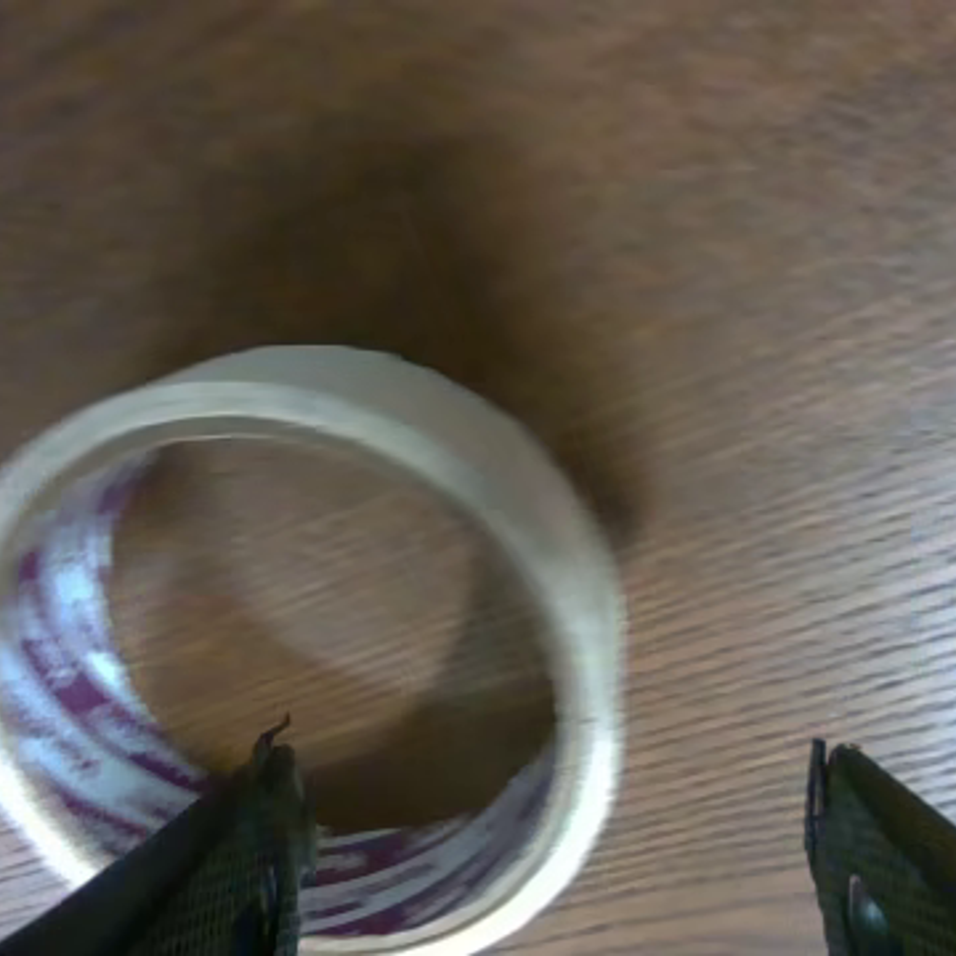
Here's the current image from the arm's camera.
required lateral move for the whitish translucent tape roll: left
vertical aim offset for the whitish translucent tape roll, gripper frame: down 42 mm
